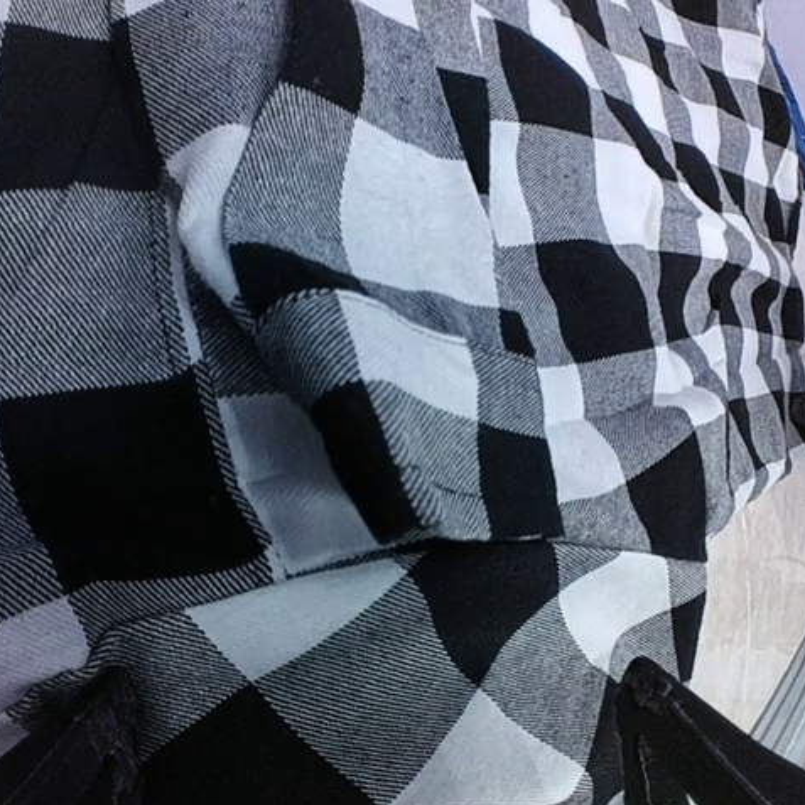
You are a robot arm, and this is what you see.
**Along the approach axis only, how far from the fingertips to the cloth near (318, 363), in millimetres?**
21 mm

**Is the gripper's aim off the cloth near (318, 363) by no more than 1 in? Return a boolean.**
false

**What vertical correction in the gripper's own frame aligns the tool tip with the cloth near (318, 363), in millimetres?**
up: 53 mm

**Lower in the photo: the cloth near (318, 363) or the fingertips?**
the fingertips

